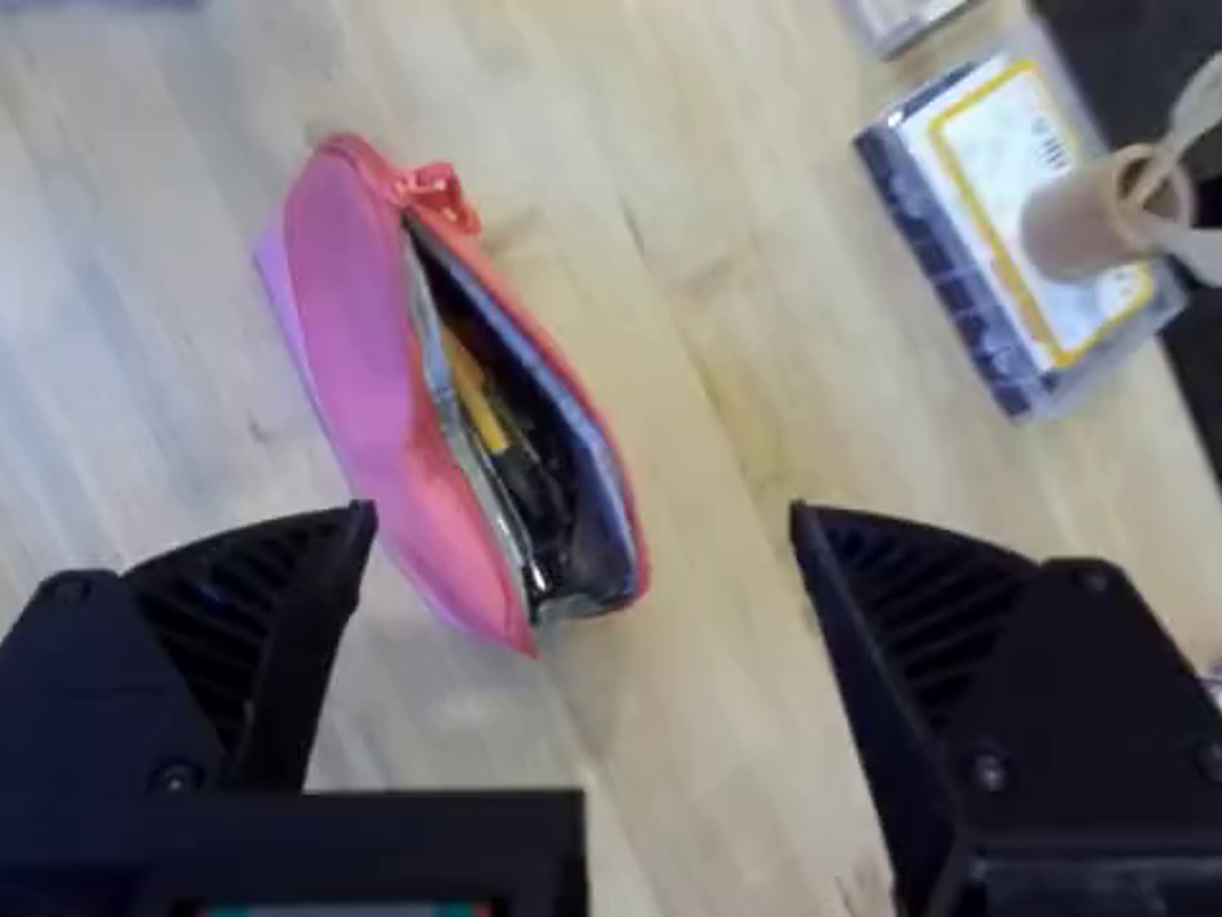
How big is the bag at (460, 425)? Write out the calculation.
Real span: about 22.5 cm
Opposite edges: (310, 159), (570, 618)
Span in the image = sqrt((570 - 310)^2 + (618 - 159)^2) = 528 px
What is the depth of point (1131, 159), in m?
0.471
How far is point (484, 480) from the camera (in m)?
0.378
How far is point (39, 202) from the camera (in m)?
0.391
